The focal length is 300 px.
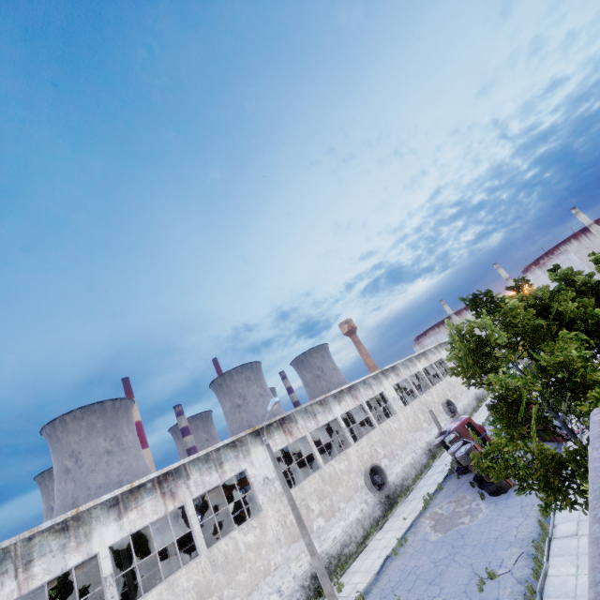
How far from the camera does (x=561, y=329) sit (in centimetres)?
1828

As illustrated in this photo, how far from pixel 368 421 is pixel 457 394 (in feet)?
51.7

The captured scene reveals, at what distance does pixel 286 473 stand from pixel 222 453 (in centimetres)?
2488

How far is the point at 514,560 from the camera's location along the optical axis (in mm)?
12172

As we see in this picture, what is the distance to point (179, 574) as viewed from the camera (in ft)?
48.5

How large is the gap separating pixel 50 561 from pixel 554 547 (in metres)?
20.7

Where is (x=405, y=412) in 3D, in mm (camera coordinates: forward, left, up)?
(32344, -11371, -12179)

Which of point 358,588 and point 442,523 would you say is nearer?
point 358,588

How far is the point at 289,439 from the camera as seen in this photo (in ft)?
74.1

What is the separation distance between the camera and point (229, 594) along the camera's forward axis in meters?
15.4

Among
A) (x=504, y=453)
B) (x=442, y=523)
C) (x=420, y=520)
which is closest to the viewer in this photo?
(x=504, y=453)

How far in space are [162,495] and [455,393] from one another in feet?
125

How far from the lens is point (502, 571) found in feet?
39.1

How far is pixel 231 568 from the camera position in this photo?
1605cm

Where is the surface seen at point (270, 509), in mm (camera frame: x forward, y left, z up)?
(18906, 1861, -13205)

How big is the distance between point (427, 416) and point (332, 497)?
57.5ft

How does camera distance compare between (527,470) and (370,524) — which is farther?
(370,524)

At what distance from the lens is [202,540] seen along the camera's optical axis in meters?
16.1

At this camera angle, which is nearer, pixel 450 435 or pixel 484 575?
pixel 484 575

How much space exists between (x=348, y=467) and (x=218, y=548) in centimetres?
1139

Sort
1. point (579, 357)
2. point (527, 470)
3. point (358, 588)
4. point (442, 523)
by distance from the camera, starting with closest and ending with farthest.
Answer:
point (579, 357) → point (527, 470) → point (358, 588) → point (442, 523)

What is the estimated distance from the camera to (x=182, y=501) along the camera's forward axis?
1659cm

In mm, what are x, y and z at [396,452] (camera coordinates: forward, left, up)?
(28078, -8994, -14258)
